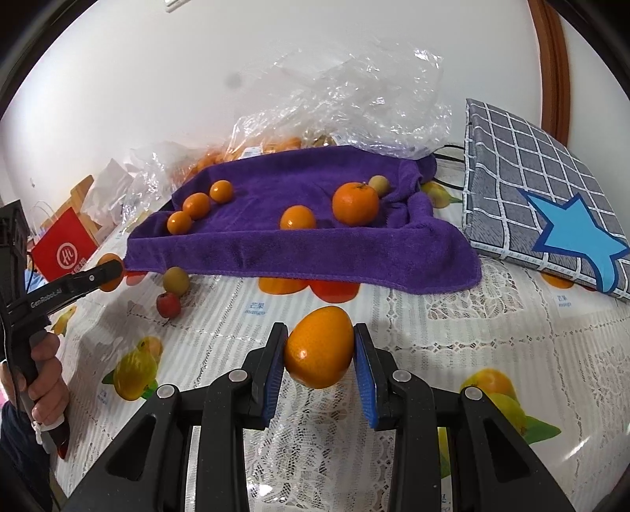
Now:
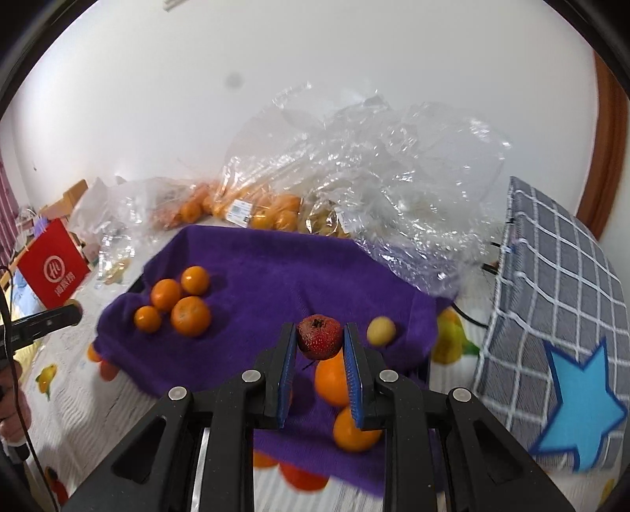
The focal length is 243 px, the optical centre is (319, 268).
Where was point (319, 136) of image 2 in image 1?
[310, 91]
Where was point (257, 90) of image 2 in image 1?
[255, 65]
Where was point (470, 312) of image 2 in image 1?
[450, 182]
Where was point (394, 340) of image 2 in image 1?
[391, 192]
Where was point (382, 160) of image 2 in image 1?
[360, 94]
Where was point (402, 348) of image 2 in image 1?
[395, 194]
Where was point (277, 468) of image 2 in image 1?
[307, 289]
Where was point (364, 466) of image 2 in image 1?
[387, 233]
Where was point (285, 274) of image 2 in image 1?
[296, 178]
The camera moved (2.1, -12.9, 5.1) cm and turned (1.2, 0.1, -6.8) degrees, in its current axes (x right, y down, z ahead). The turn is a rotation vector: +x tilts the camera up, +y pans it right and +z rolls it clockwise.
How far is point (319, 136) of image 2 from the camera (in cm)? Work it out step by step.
In image 1: (310, 91)
Lens distortion: too large to triangulate
Depth by eye ≈ 31.7 cm
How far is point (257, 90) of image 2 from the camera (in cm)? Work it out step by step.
In image 1: (255, 65)
Lens distortion: too large to triangulate
Depth by eye ≈ 32.3 cm
